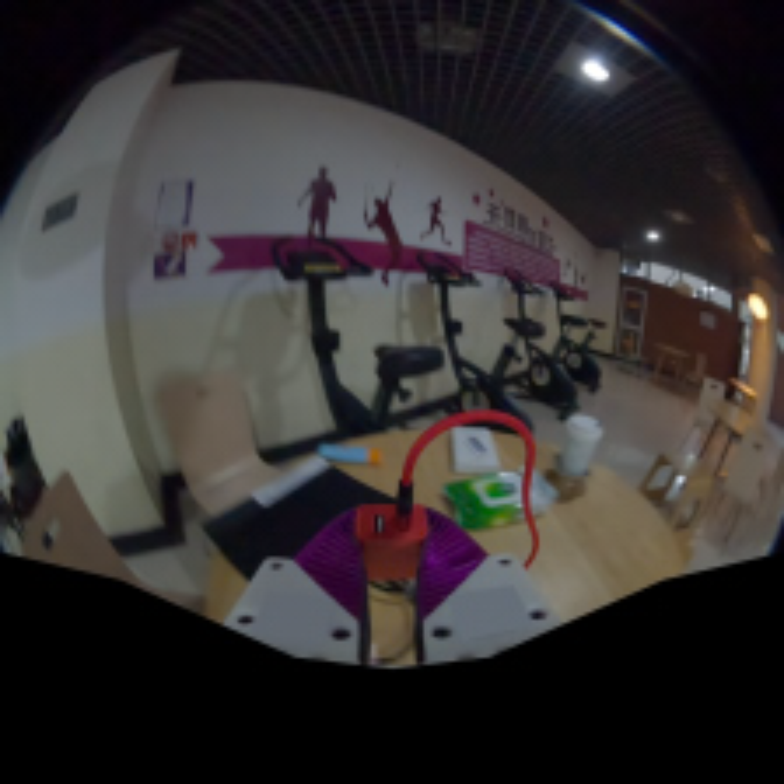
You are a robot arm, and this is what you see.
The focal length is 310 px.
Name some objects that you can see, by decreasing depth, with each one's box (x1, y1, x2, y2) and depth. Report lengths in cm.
1. black exercise bike: [550, 284, 606, 392], 402.6 cm
2. black exercise bike: [494, 270, 578, 420], 325.3 cm
3. black exercise bike: [416, 252, 536, 430], 217.2 cm
4. black exercise bike: [273, 238, 444, 434], 146.4 cm
5. wooden chair: [158, 371, 280, 514], 108.5 cm
6. white box: [452, 427, 500, 472], 71.8 cm
7. white paper cup: [560, 413, 602, 476], 55.7 cm
8. green wet wipes pack: [444, 472, 525, 528], 52.2 cm
9. black mat: [203, 469, 392, 581], 43.5 cm

